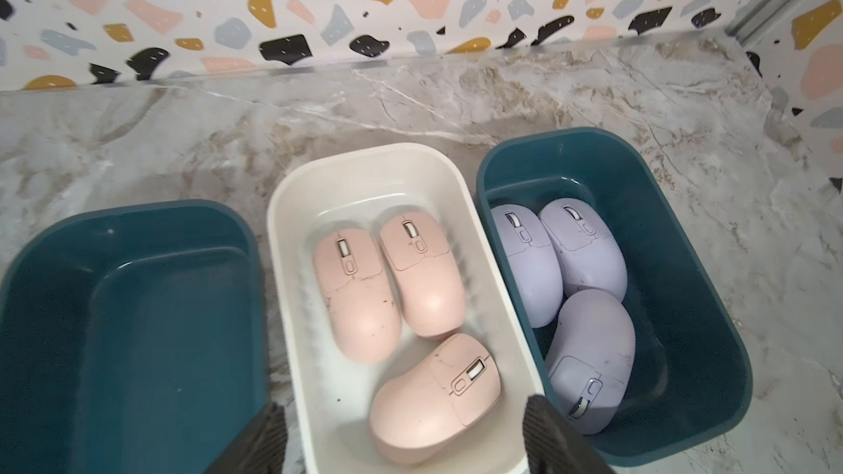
[INFO] gripper advance to level with the white oval plastic bin located at (x=391, y=173): 22.5 cm
[INFO] distance camera to the dark teal oval plastic bin located at (x=60, y=306): 24.8 cm
[INFO] the dark teal oval plastic bin located at (x=60, y=306) lateral offset from jaws: Left by 25.4 cm
[INFO] side shift to align with the white oval plastic bin located at (x=391, y=173): Left by 0.6 cm
